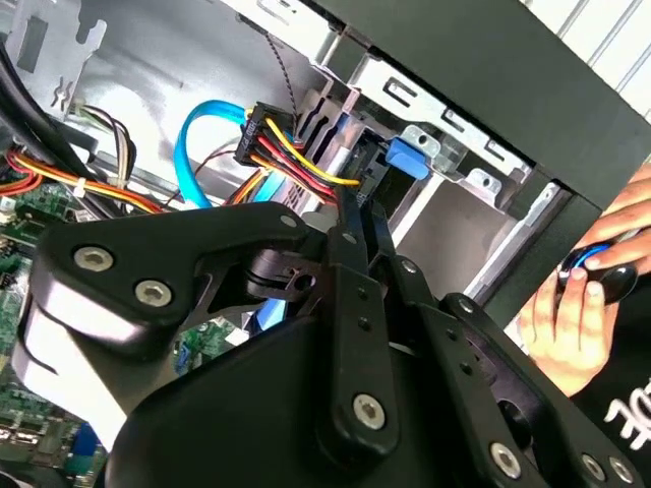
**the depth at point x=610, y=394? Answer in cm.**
47.9 cm

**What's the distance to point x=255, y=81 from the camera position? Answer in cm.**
27.6 cm

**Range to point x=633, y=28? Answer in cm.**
31.4 cm

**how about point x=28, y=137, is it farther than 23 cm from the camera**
no

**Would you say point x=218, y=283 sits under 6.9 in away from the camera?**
yes

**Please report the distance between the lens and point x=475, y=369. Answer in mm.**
85 mm

